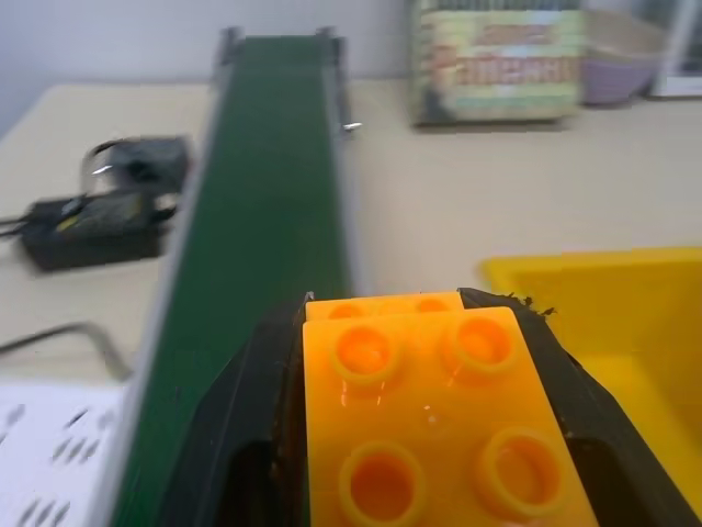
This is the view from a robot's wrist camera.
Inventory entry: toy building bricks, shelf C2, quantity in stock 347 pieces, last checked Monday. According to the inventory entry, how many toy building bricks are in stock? The entry lists 347 pieces in stock.
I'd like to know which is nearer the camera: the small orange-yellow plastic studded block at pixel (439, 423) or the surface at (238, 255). the small orange-yellow plastic studded block at pixel (439, 423)
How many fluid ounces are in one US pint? 16 US fluid ounces
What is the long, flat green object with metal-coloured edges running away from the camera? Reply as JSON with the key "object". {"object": "conveyor belt"}
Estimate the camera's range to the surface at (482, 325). 2.8 inches
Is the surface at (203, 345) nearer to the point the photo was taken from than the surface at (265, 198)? yes
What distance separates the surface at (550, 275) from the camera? 7.8 inches
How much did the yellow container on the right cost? The photo doesn't show what the yellow container cost, so I can't tell.
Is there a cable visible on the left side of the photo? Yes, there is a dark cable on the left side.
